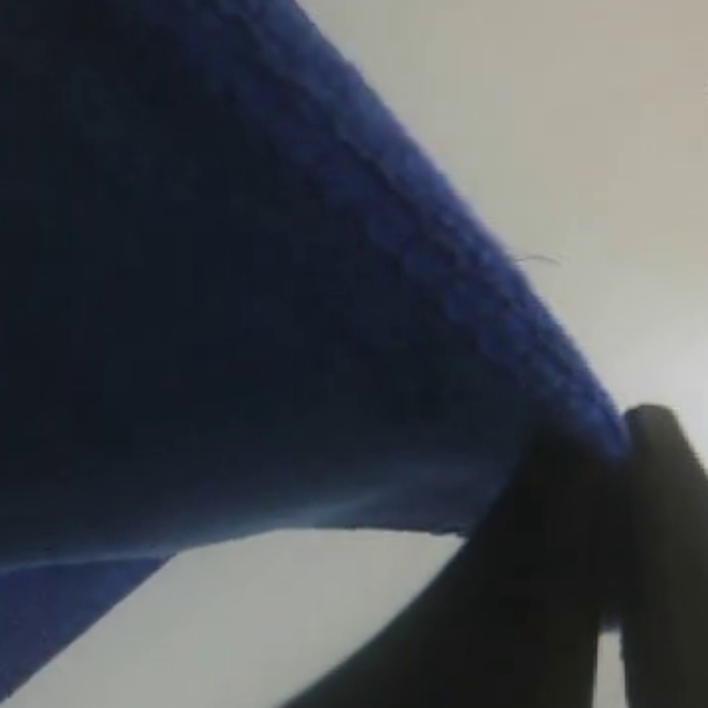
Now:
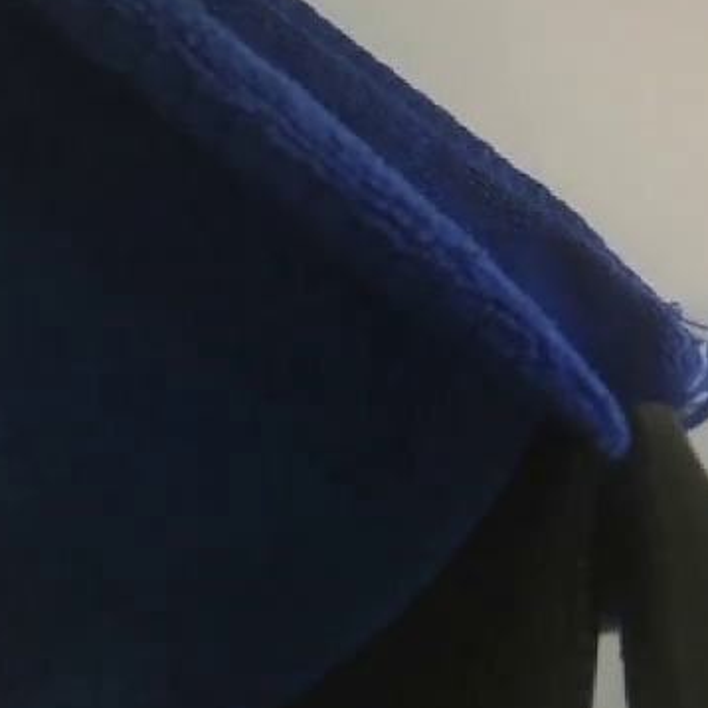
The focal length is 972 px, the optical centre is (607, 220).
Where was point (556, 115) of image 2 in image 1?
[414, 122]
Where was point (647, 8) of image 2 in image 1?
[496, 63]
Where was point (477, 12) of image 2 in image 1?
[383, 38]
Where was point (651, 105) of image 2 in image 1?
[477, 131]
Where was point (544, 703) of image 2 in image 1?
on the gripper
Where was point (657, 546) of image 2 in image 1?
on the gripper
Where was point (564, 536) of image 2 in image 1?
on the gripper
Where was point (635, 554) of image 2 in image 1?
on the gripper
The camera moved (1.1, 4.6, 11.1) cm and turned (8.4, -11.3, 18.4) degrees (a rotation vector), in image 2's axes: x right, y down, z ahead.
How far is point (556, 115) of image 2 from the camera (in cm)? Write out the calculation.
Same point in image 1: (414, 122)
Lens distortion: small
Without the rotation = (414, 122) rotated by (-8.4, 11.3, -18.4) degrees = (607, 298)
Shift in y = 298 - 115 = 183 px
Pixels from centre = 298 - 220 = 78 px
Depth = (focal length · move down - pixels from centre · move ahead) / shift = (972 · 4.6 - 78 · 11.1) / 183 = (4471.2 - 865.8) / 183 = 3605.4 / 183 = 19.7 cm
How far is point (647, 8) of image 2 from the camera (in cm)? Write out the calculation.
Same point in image 1: (496, 63)
Lens distortion: small
Without the rotation = (496, 63) rotated by (-8.4, 11.3, -18.4) degrees = (665, 217)
Shift in y = 217 - 8 = 209 px
Pixels from centre = 217 - 220 = -3 px
Depth = (focal length · move down - pixels from centre · move ahead) / shift = (972 · 4.6 - (-3) · 11.1) / 209 = (4471.2 - (-33.3)) / 209 = 4504.5 / 209 = 21.6 cm
